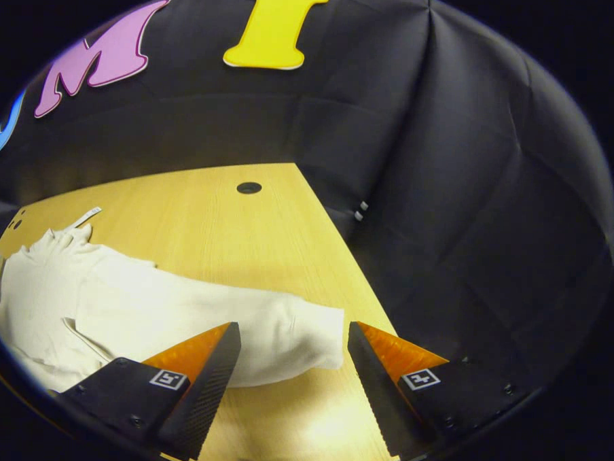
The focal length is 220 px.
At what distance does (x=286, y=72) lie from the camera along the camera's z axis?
1.257 ft

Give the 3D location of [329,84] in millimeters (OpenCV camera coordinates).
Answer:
(62, -416, 436)

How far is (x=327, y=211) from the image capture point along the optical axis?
2.432 feet

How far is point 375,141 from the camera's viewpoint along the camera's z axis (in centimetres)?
58.9

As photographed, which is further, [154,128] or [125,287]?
[154,128]

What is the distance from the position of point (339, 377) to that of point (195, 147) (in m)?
0.614

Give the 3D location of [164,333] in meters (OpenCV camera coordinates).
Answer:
(-0.155, 0.129, 0.179)

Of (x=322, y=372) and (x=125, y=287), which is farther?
(x=125, y=287)

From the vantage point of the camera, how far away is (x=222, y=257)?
295mm

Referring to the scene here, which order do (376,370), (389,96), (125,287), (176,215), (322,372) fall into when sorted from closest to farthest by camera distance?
(376,370) < (322,372) < (125,287) < (176,215) < (389,96)

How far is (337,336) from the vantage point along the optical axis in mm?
209

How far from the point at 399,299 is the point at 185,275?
61.1 cm

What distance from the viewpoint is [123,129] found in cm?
33.5

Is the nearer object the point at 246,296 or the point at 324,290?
the point at 246,296

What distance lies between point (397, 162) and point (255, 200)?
415mm

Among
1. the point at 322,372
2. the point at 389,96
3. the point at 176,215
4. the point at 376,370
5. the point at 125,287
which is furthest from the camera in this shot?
the point at 389,96

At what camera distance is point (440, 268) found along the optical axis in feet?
1.648

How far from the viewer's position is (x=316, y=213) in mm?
417

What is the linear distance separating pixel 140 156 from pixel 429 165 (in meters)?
0.759

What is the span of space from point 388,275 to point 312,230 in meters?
0.404

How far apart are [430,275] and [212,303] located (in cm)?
54.6

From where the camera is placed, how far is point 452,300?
46.9cm

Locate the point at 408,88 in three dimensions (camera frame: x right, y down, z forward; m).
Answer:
(0.296, -0.456, 0.446)
